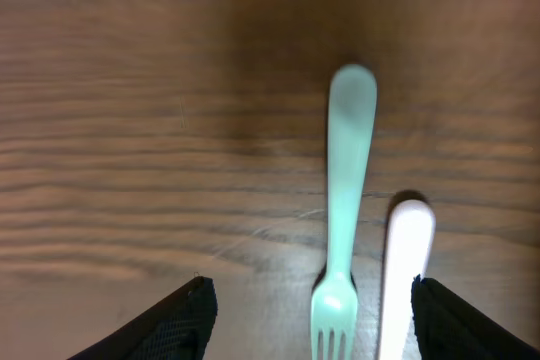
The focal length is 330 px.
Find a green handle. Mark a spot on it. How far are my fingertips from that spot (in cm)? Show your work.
Where the fingertips would meet: at (307, 295), depth: about 9.5 cm
Green handle: at (353, 85), depth: about 15.4 cm
Ahead = object depth - fingertip depth = 15.4 - 9.5 = 5.9 cm
Right of the fingertips: about 2.1 cm
Down from the fingertips: about -7.9 cm
Distance = sqrt(ahead^2 + right^2 + down^2) = sqrt(5.9^2 + 2.1^2 + (-7.9)^2) = 10.1 cm
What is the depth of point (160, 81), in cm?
16.3
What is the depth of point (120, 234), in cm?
17.8
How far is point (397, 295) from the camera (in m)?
0.175
